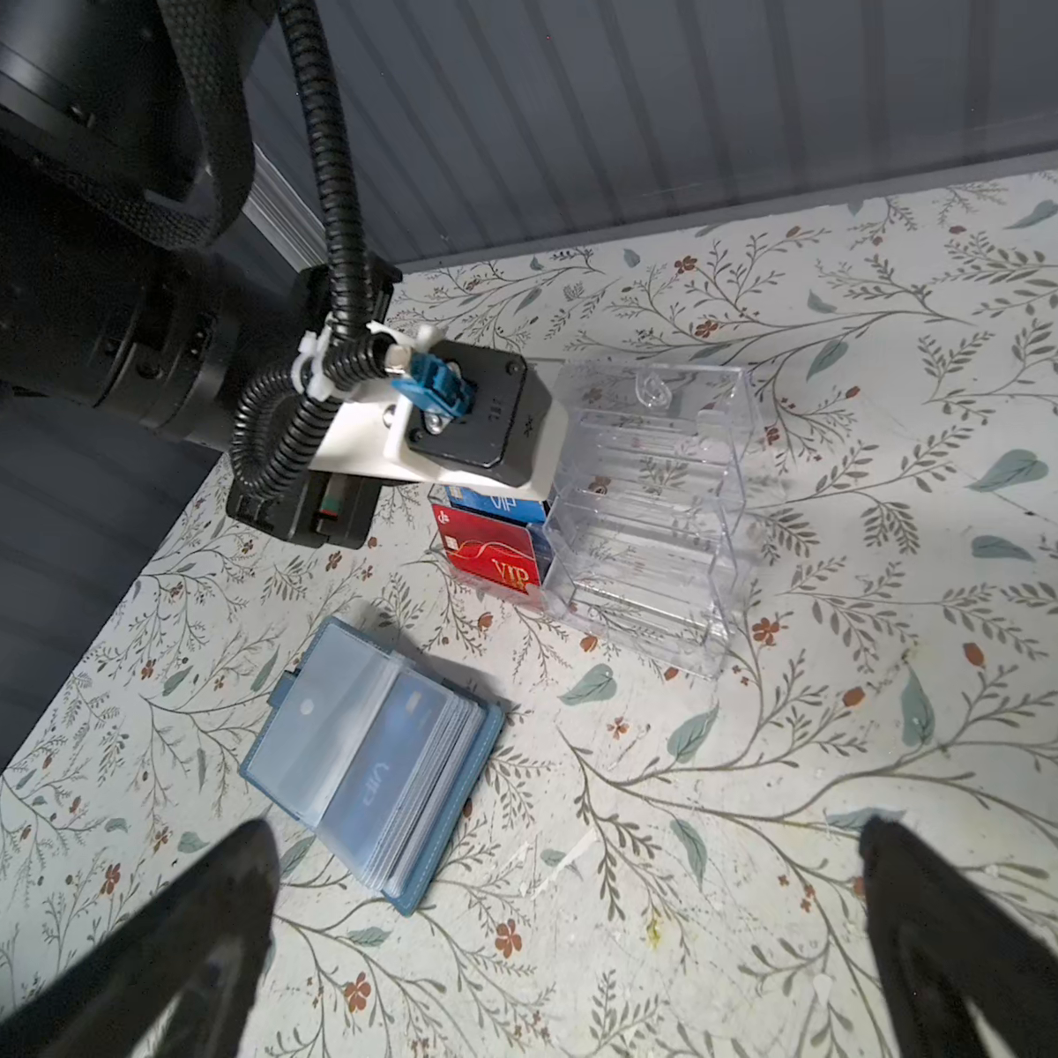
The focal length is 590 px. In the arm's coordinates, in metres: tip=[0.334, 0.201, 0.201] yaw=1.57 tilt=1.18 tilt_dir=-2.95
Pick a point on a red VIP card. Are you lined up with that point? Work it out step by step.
Red VIP card: at (489, 548)
Going straight down, the gripper lands at: (777, 945)
Error right in the picture ≈ -0.124 m
Error up in the picture ≈ 0.191 m
Picture right, in the arm's axes = (cos(yaw), sin(yaw)) = (cos(1.57), sin(1.57)) = (0.001, 1.000)
Picture up, in the arm's axes = (-sin(yaw), cos(yaw)) = (-1.000, 0.001)
Move = error right · picture right + error up · picture up = -0.124 · (0.001, 1.000) + 0.191 · (-1.000, 0.001) = (-0.191, -0.124) m
New position = tip + move = (0.334, 0.201) + (-0.191, -0.124) = (0.143, 0.077) m
Distance to move = √((-0.191)² + (-0.124)²) = 0.228 m
Lined up (within 0.02 m)? 0.228 ≥ 0.02, so no
